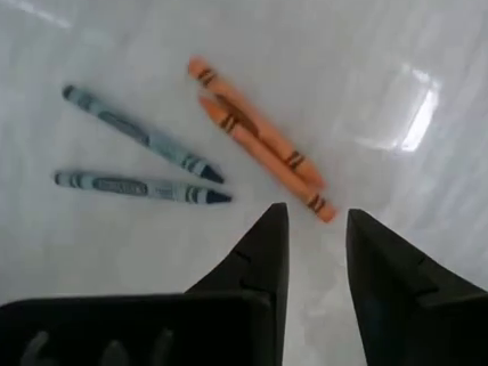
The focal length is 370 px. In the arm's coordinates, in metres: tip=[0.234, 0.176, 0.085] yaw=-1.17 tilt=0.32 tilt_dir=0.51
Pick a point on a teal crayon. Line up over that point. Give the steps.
Teal crayon: at (152, 138)
Where the gripper would land: (309, 190)
Error right in the picture ≈ -0.080 m
Error up in the picture ≈ 0.025 m
Picture right, in the arm's axes = (cos(yaw), sin(yaw)) = (cos(-1.17), sin(-1.17)) = (0.390, -0.921)
Picture up, in the arm's axes = (-sin(yaw), cos(yaw)) = (0.921, 0.390)
Move = error right × picture right + error up × picture up = -0.080 × (0.390, -0.921) + 0.025 × (0.921, 0.390) = (-0.008, 0.083) m
Goal = tip + move = (0.234, 0.176) + (-0.008, 0.083) = (0.226, 0.259) m
Distance to move = √((-0.008)² + 0.083²) = 0.083 m
Already lined up (within 0.02 m)? 0.083 ≥ 0.02, so no
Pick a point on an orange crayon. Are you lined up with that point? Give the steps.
Orange crayon: at (213, 81)
Where the gripper would land: (309, 190)
Error right in the picture ≈ -0.048 m
Error up in the picture ≈ 0.054 m
Picture right, in the arm's axes = (cos(yaw), sin(yaw)) = (cos(-1.17), sin(-1.17)) = (0.390, -0.921)
Picture up, in the arm's axes = (-sin(yaw), cos(yaw)) = (0.921, 0.390)
Move = error right × picture right + error up × picture up = -0.048 × (0.390, -0.921) + 0.054 × (0.921, 0.390) = (0.031, 0.065) m
Goal = tip + move = (0.234, 0.176) + (0.031, 0.065) = (0.265, 0.241) m
Distance to move = √(0.031² + 0.065²) = 0.072 m
Lined up (within 0.02 m)? 0.072 ≥ 0.02, so no
